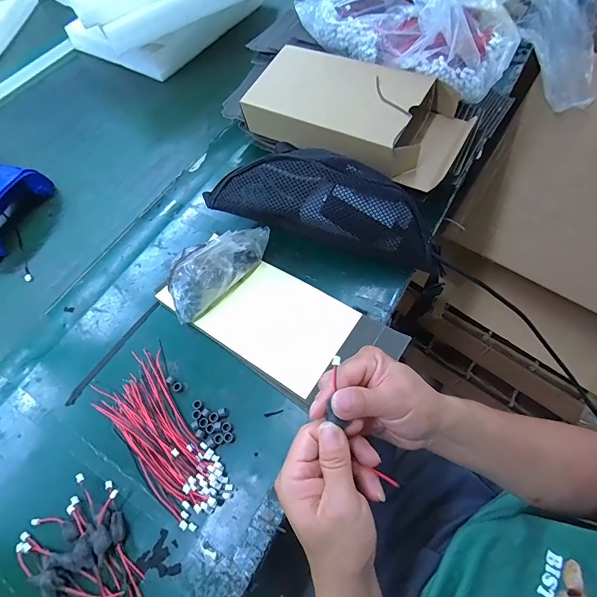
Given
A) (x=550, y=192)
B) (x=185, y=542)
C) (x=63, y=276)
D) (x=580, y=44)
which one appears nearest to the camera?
(x=185, y=542)

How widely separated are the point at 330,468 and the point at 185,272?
0.269m

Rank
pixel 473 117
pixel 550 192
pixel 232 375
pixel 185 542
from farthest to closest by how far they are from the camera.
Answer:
pixel 550 192 → pixel 473 117 → pixel 232 375 → pixel 185 542

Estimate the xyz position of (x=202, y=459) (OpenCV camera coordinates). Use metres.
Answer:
(-0.097, 0.162, 0.367)

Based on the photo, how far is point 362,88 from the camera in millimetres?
473

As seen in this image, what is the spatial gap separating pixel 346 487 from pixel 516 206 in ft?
2.759

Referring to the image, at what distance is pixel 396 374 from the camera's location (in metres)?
0.292

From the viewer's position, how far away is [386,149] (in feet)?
1.429

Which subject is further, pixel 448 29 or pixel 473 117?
pixel 473 117

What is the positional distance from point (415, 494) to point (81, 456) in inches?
14.83

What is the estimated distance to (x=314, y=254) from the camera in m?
0.476

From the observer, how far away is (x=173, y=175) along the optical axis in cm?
58.6

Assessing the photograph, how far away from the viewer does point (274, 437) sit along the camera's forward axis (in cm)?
37.6

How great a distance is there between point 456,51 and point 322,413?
1.471 ft

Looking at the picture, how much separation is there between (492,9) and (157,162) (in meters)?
0.512

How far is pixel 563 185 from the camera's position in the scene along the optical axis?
0.759 meters

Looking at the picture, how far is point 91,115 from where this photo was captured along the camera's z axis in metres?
0.744

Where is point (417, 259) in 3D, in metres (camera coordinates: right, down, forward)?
(0.142, -0.046, 0.435)

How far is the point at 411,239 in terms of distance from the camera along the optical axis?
16.88 inches

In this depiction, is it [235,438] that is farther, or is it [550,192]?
[550,192]

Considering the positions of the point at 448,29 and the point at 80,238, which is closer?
the point at 448,29

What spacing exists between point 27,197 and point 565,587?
77.1 cm

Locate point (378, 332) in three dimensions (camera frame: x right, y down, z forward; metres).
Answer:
(0.093, 0.039, 0.420)
